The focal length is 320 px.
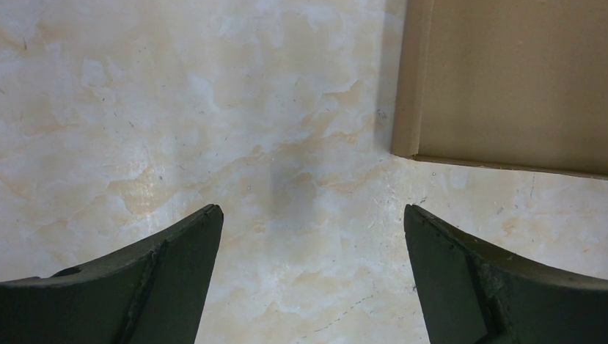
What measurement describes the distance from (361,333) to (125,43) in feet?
0.83

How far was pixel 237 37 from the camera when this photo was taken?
0.20m

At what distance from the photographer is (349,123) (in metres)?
0.21

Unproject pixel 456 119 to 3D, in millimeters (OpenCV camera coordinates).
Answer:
(107, -37, 218)

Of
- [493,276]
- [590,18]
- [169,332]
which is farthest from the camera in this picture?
[590,18]

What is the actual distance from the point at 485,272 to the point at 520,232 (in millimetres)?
194

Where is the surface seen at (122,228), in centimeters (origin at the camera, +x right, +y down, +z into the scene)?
(-11.9, 3.7, 20.9)

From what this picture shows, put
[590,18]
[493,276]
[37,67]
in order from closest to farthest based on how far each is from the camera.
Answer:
[493,276]
[37,67]
[590,18]

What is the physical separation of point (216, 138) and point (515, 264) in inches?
6.92

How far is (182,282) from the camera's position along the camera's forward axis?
0.11 m

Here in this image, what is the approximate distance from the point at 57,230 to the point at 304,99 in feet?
0.59

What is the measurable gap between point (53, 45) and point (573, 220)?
37.8 cm

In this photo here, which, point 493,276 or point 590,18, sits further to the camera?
point 590,18

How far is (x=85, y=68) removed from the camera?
19.7 centimetres

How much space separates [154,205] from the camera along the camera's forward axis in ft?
0.69

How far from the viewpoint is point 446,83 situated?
0.704ft

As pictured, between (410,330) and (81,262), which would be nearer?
(81,262)

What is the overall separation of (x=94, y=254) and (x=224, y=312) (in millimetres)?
94

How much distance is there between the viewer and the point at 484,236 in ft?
0.75

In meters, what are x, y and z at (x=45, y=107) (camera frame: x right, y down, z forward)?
(-0.160, -0.040, 0.197)

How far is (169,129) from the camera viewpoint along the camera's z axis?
0.672ft

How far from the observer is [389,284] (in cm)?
22.7
